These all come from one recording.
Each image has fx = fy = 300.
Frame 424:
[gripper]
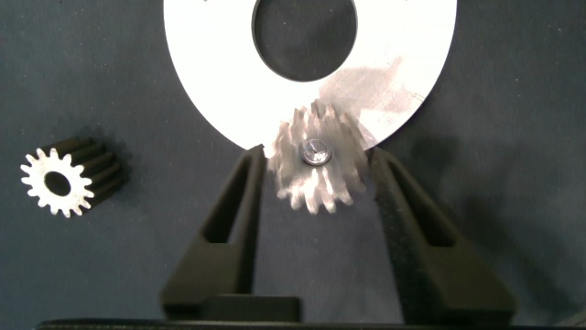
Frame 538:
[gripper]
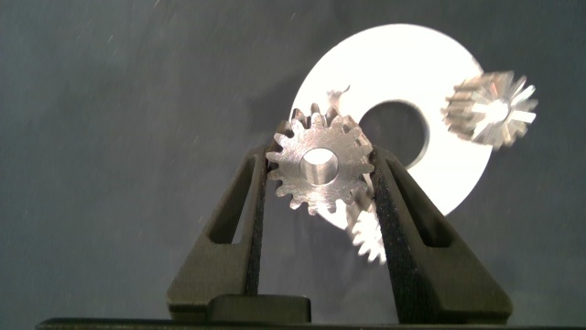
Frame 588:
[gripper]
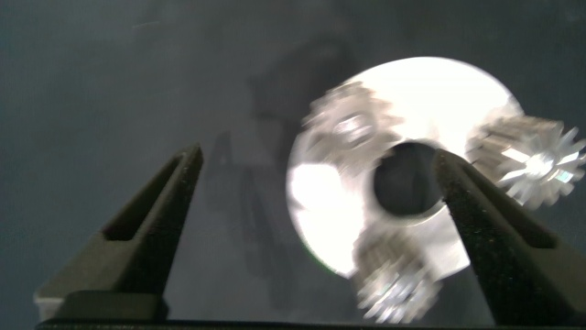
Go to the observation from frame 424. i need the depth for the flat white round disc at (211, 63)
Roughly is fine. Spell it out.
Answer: Fifteen centimetres.
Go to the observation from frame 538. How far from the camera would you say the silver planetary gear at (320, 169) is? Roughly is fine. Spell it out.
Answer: Twelve centimetres.
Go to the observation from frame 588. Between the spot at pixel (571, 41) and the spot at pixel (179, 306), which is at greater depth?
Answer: The spot at pixel (179, 306).
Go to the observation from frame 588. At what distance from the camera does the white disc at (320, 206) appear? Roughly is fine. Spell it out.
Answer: Eighteen centimetres.
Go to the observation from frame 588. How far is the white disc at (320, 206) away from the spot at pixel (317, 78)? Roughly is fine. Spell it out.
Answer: Seven centimetres.
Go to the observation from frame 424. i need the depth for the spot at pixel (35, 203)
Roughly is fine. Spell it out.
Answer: Twenty centimetres.
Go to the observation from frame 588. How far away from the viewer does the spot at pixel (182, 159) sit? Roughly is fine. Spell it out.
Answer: Eleven centimetres.
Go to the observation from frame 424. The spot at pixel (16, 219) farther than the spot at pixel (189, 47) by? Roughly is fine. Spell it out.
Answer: Five centimetres.
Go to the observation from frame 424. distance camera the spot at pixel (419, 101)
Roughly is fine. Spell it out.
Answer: Fifteen centimetres.
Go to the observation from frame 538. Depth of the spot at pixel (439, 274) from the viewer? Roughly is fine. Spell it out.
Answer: Seven centimetres.
